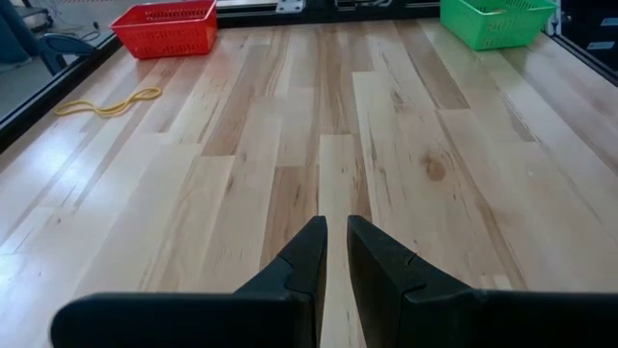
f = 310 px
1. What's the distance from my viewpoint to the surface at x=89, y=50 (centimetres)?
49.2cm from the camera.
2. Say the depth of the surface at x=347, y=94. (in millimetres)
Close to 400mm.
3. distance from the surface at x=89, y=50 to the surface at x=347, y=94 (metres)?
About 0.420m.
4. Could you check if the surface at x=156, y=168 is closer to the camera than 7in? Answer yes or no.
no
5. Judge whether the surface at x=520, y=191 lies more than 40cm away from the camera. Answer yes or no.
no
